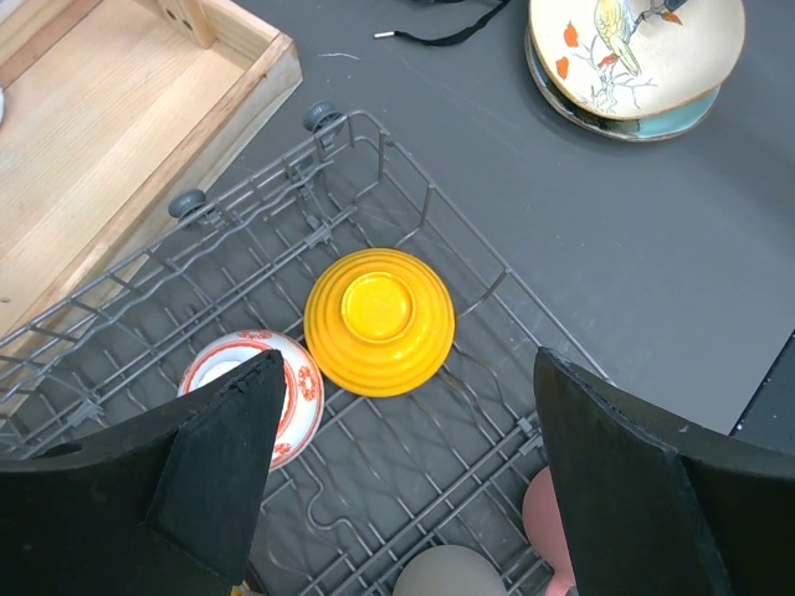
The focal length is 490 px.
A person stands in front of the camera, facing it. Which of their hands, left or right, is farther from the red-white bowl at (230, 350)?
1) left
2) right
1)

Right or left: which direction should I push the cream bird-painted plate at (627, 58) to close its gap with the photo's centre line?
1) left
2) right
1)

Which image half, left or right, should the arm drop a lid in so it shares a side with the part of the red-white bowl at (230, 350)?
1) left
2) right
1)

